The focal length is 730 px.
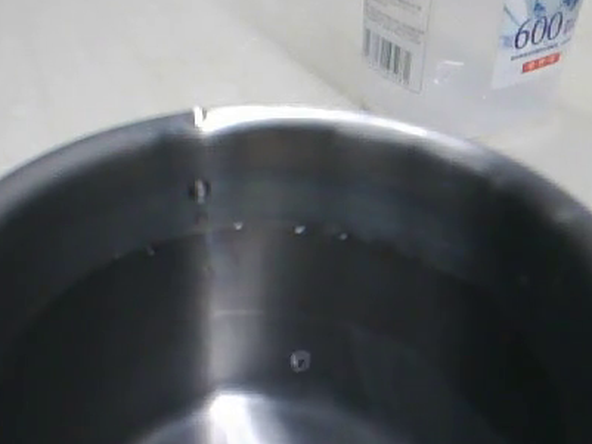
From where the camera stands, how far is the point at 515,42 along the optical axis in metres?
0.24

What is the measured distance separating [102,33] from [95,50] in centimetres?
2.3

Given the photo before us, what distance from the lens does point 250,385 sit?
0.14 metres

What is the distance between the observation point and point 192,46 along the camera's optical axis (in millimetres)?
332

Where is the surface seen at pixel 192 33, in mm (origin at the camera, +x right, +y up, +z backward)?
(-49, 90, -346)

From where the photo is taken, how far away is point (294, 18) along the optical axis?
363mm

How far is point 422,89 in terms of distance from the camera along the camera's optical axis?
250mm

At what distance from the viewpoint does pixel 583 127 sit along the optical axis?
10.83 inches

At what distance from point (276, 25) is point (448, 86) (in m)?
0.13

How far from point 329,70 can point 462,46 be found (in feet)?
0.28

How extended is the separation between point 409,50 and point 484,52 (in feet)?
0.08

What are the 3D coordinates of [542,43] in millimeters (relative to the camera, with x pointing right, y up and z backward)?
(79, 57, -246)

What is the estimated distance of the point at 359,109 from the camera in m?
0.28

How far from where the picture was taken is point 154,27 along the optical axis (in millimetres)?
350

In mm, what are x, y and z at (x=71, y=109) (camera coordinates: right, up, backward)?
(-86, 43, -276)

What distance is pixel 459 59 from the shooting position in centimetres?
24.2
